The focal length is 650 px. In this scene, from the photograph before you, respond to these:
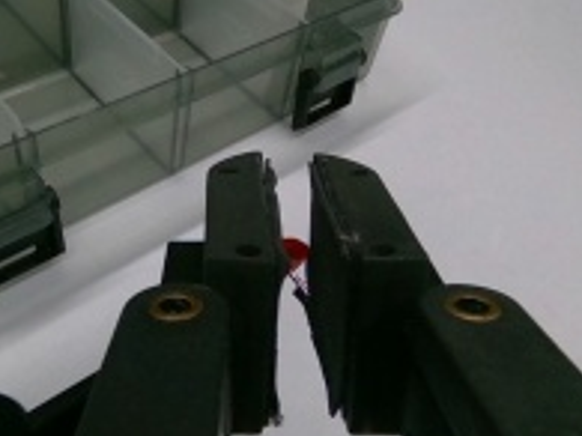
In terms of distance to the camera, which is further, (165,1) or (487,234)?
(165,1)

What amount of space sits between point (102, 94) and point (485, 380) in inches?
7.26

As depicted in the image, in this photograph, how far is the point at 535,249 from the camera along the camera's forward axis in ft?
0.717

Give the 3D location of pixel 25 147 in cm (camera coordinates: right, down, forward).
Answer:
(-6.3, -1.7, 14.9)

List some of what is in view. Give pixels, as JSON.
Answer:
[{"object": "small red pushpin", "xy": [293, 255]}]

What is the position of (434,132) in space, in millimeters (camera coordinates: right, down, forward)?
(53, -32, 248)

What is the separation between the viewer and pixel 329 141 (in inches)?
9.20

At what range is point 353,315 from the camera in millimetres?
80

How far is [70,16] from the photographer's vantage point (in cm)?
21.0

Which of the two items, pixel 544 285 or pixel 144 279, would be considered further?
pixel 544 285

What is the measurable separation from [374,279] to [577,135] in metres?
0.216

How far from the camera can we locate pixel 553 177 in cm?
24.5

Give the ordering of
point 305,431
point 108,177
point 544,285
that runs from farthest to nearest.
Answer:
point 544,285 → point 108,177 → point 305,431

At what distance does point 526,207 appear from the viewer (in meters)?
0.231

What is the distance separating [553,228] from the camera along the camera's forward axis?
0.744 feet

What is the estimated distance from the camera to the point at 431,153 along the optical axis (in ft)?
0.785

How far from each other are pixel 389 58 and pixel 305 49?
0.251ft

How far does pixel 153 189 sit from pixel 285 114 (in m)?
0.057
